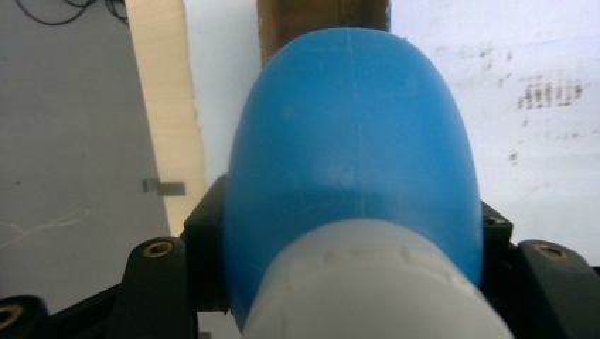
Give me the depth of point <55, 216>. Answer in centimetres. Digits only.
125.4
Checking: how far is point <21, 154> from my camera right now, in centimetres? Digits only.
120.8
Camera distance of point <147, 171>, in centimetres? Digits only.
117.2
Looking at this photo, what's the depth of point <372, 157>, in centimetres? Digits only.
6.6
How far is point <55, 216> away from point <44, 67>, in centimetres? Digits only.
59.2
